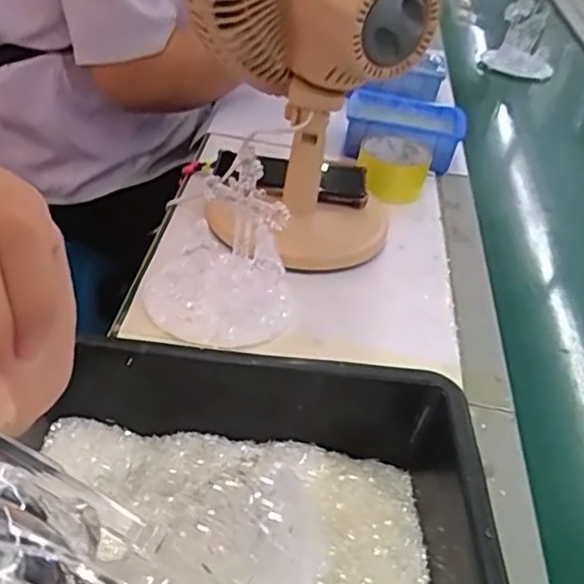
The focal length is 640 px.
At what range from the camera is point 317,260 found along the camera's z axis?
2.124 feet

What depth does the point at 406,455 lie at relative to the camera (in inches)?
16.71

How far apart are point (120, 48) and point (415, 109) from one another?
0.379 metres

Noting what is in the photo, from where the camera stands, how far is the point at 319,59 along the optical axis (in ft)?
1.876

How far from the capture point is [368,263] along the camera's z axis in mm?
666

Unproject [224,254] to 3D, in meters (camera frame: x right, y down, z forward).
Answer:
(-0.066, -0.032, 0.628)

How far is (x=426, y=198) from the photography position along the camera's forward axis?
82.7 centimetres

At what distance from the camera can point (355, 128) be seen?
0.850m

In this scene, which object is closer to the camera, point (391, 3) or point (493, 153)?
point (391, 3)

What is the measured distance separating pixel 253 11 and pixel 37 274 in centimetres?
49.2

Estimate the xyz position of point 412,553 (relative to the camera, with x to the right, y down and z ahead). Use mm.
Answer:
(72, 157, 365)

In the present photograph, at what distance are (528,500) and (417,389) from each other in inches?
5.48

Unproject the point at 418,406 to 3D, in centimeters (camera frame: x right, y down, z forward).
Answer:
(8.0, 7.5, 40.7)

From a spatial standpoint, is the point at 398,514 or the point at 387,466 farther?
the point at 387,466

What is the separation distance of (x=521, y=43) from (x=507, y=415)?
3.166 feet

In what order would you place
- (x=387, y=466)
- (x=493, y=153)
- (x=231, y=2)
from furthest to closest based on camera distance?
(x=493, y=153) > (x=231, y=2) > (x=387, y=466)

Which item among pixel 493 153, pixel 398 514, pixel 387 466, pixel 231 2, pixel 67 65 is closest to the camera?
pixel 398 514

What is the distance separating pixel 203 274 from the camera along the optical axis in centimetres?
58.5

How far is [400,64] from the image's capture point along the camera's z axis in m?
0.540

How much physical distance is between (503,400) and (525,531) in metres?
0.124

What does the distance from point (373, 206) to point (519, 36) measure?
0.751 meters

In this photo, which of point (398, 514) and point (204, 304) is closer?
point (398, 514)

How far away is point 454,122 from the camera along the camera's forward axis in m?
0.880
